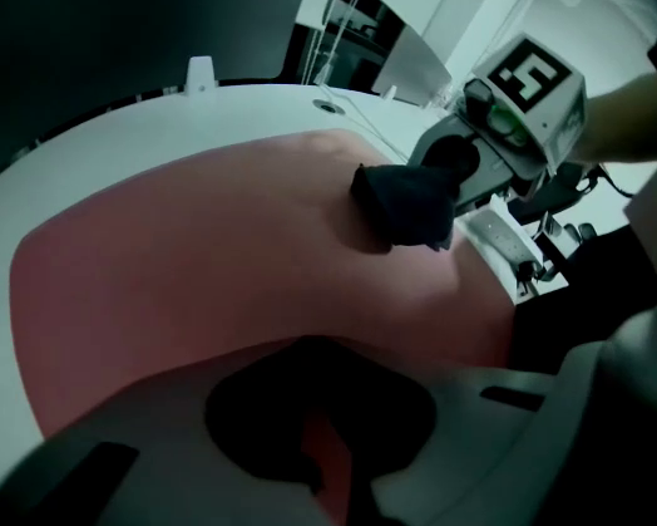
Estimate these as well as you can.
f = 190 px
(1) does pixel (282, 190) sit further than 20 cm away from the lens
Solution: No
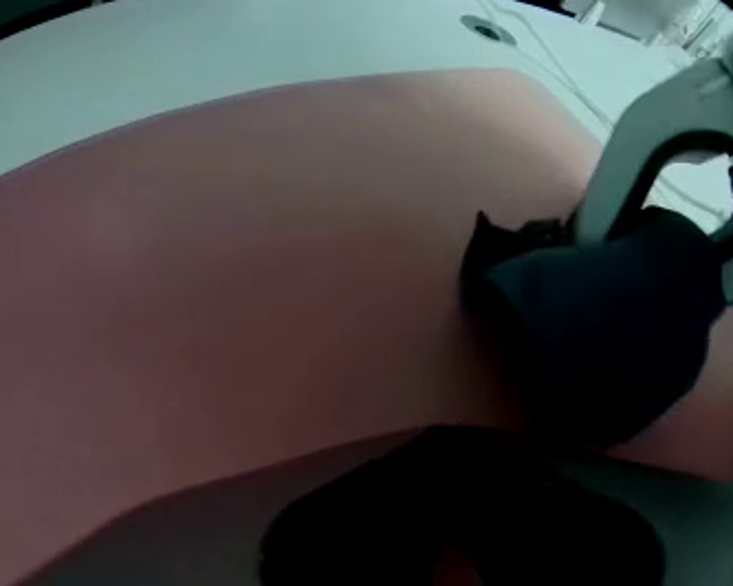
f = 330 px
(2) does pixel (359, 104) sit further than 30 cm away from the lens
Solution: No
